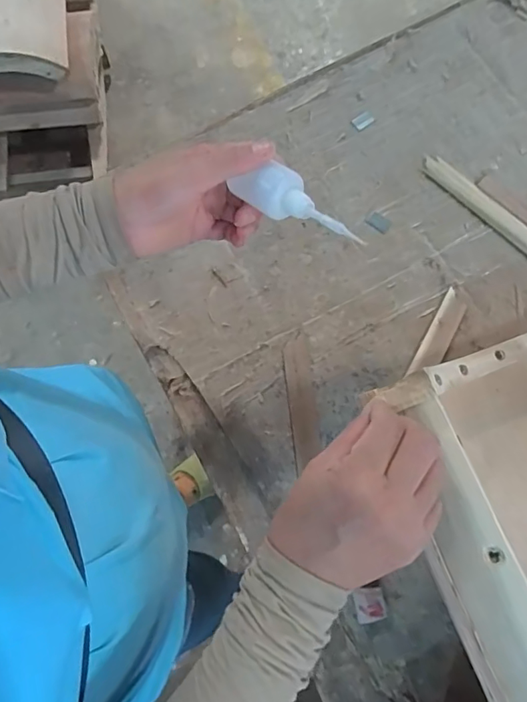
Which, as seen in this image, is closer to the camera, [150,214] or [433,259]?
[150,214]

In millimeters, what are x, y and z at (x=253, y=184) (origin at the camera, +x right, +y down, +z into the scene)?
(-7, -112, 329)

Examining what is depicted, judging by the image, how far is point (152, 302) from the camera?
48.8cm

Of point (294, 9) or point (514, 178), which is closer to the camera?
point (514, 178)

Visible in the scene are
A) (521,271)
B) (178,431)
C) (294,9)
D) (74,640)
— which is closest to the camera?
(74,640)

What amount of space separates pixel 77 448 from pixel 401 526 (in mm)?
206

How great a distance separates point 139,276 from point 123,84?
52.78 inches

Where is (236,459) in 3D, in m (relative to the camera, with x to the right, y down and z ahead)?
(-0.025, 0.099, 0.458)

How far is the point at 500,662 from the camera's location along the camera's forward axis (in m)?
0.298

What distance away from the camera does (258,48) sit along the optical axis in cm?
152.3

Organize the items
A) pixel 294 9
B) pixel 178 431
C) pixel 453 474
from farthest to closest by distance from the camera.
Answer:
pixel 294 9, pixel 178 431, pixel 453 474

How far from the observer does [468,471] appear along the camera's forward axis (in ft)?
1.018

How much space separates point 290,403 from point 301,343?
5.9 centimetres

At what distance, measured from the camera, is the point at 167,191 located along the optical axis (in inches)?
12.32

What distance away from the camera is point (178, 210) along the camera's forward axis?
0.333 m

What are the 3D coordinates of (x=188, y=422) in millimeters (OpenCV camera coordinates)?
(-71, 68, 474)

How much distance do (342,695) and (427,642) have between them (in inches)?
3.30

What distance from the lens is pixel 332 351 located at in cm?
47.8

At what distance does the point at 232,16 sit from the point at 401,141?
4.539ft

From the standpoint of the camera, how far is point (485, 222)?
0.510 metres

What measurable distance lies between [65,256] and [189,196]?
9.0cm

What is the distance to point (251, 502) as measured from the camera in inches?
17.66

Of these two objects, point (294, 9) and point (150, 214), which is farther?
point (294, 9)
